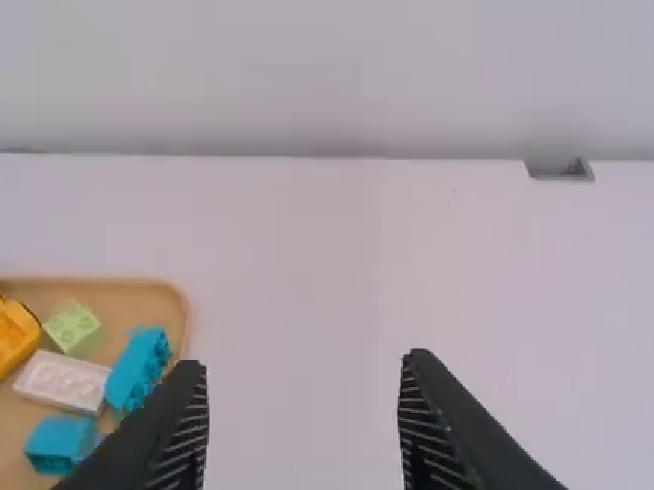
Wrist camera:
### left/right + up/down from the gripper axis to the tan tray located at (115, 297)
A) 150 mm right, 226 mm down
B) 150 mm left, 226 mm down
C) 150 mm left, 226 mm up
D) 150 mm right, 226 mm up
B) 150 mm left, 226 mm down

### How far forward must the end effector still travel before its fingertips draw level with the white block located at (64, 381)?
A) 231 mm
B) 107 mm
A) 231 mm

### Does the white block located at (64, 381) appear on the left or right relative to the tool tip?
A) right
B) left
B) left

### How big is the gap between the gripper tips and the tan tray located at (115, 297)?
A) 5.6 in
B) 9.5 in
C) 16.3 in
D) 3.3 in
C) 16.3 in

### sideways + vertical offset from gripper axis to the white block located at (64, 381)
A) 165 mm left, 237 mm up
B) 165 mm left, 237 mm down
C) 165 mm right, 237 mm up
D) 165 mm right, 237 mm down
B) 165 mm left, 237 mm down

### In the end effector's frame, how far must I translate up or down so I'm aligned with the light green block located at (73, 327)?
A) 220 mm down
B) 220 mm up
A) 220 mm down

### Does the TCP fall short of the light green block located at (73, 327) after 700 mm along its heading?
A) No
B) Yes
A) No

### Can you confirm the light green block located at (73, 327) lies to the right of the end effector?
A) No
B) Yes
A) No

